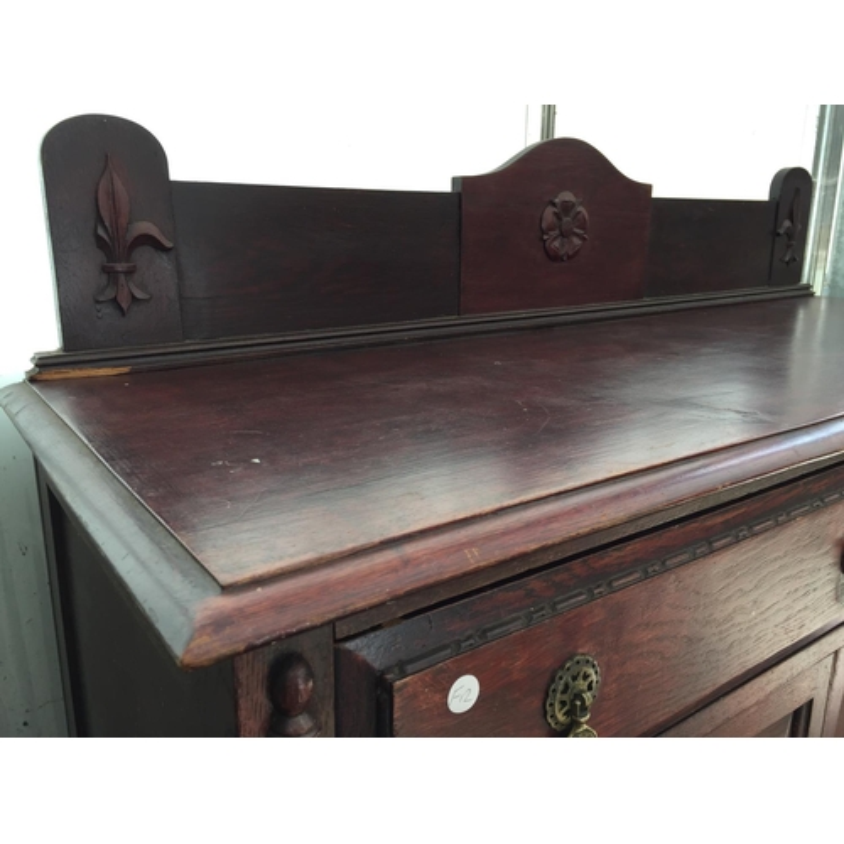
<question>Distance of the brass drop handle at <573, 697> from camera < 20 inches? Reply YES or NO.</question>
<answer>NO</answer>
<question>Looking at this photo, what's the depth of the spot at pixel <189, 151>? Use inches.</question>
<answer>44.5 inches</answer>
<question>the camera and the spot at pixel <154, 343> less than 20 inches apart? Reply YES or NO.</question>
<answer>NO</answer>
<question>Roughly how far is the brass drop handle at <573, 697> from the spot at pixel <154, 343> in the actual scene? Use inches.</question>
<answer>18.2 inches</answer>
